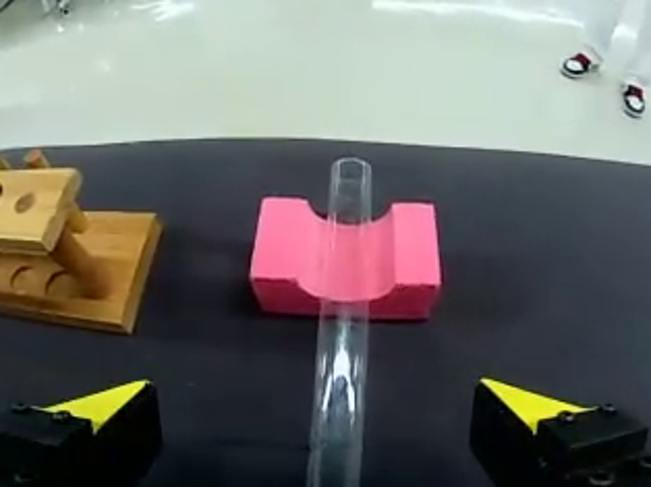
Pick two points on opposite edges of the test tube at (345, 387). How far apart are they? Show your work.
Physical span ~ 2.1 cm
Edge pixels: (314, 386), (364, 389)
Span in the image = sqrt((364 - 314)**2 + (389 - 386)**2) = 50 px
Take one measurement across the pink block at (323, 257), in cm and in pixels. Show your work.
Physical span ~ 7.7 cm
Edge pixels: (254, 254), (438, 262)
Span in the image = sqrt((438 - 254)**2 + (262 - 254)**2) = 184 px
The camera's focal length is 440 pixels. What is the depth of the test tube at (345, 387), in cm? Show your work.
Distance from the camera = focal length * physical span / span in the image = 440 * 2.1 / 50 = 18.5 cm
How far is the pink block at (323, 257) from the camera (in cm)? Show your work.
Distance from the camera = focal length * physical span / span in the image = 440 * 7.7 / 184 = 18.4 cm
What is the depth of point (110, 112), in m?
1.58
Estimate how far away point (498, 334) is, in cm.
19.8
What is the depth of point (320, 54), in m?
1.75
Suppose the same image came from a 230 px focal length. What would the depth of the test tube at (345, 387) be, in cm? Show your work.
Distance from the camera = focal length * physical span / span in the image = 230 * 2.1 / 50 = 9.7 cm
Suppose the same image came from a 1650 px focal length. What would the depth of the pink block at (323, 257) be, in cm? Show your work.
Distance from the camera = focal length * physical span / span in the image = 1650 * 7.7 / 184 = 69.0 cm
